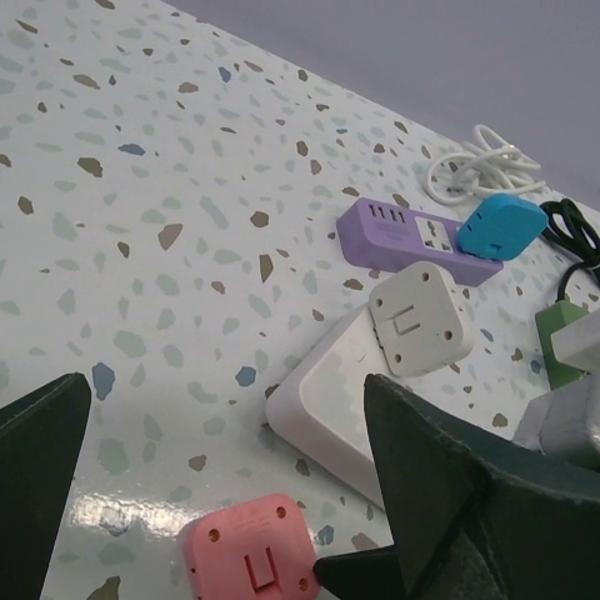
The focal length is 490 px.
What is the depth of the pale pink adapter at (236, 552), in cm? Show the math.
Real size ≈ 6.7 cm
Edge pixels: (185, 559), (311, 544)
Size in pixels = √((311 − 185)² + (559 − 544)²) = 127 px
Depth = focal length × real size / size in pixels = 490 × 6.7 / 127 = 25.9 cm
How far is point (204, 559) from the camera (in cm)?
23.1
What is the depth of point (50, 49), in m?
0.379
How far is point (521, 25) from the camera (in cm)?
49.7
